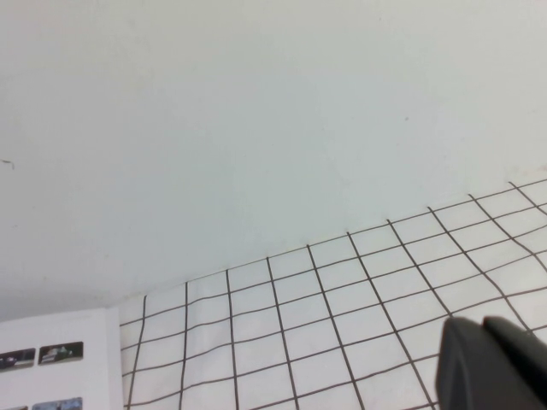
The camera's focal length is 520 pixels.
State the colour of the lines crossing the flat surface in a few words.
Black or very dark

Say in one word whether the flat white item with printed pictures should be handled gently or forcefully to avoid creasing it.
Gently

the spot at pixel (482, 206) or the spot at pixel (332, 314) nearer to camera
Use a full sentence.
Measured from the camera, the closer of the spot at pixel (482, 206) and the spot at pixel (332, 314) is the spot at pixel (332, 314).

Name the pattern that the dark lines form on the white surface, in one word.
Grid

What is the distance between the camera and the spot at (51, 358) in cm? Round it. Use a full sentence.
The spot at (51, 358) is at a depth of 49 cm.

